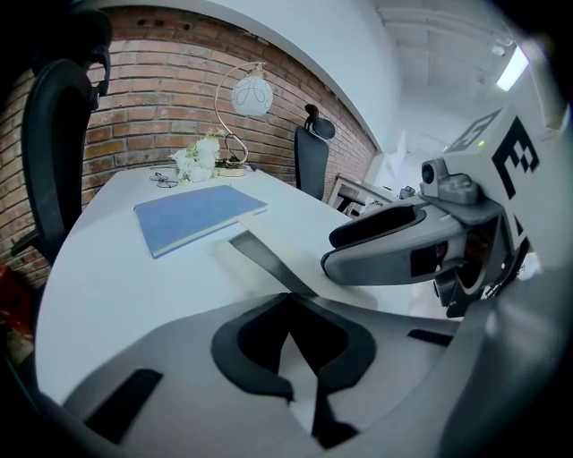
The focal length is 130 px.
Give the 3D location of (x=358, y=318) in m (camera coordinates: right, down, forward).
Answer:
(0.040, 0.049, 0.063)

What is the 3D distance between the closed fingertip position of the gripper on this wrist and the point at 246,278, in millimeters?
56

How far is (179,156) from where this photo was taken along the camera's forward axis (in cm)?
26.5

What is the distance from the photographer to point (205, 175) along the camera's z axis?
0.340 m

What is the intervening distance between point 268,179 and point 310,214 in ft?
0.893

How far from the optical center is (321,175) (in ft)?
3.088

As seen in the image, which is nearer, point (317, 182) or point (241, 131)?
point (241, 131)

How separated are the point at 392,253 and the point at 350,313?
0.043m

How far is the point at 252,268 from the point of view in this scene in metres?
0.147

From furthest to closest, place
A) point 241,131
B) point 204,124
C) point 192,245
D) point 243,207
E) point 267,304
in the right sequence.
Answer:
point 241,131
point 204,124
point 243,207
point 192,245
point 267,304

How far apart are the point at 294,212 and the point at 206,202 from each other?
181mm

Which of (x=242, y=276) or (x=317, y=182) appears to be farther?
(x=317, y=182)

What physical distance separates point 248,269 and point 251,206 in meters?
0.145

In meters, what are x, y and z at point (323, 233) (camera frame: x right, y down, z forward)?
(0.070, 0.006, 0.256)

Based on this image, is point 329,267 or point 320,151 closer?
point 329,267

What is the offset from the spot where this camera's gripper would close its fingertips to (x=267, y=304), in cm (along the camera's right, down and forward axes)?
(-2.1, -0.3, -2.5)

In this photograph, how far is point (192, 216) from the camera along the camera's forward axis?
184mm

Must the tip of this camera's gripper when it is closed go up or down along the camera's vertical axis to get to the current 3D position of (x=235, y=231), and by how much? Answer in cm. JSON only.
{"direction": "up", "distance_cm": 5.1}

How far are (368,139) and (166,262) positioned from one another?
94.53 inches

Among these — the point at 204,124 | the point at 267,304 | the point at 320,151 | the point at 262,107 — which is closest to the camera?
the point at 267,304

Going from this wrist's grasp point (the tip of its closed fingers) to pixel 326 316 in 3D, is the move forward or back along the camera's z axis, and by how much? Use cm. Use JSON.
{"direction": "back", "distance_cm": 4.1}

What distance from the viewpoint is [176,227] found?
0.156 m

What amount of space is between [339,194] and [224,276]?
1121 mm

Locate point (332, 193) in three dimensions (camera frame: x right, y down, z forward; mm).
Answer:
(579, -463, 1652)

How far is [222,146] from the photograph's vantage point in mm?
573

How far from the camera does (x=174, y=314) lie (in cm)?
8.3

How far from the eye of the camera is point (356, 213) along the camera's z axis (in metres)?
2.737
